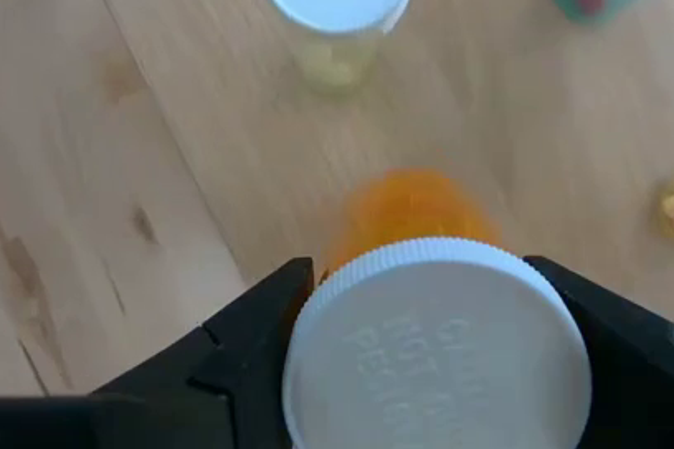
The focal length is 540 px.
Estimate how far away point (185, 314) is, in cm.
28.6
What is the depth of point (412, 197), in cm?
15.1
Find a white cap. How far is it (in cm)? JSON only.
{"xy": [436, 372], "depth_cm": 7.3}
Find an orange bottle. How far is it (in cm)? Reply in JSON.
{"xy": [410, 207], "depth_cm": 15.0}
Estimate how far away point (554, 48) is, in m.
0.157
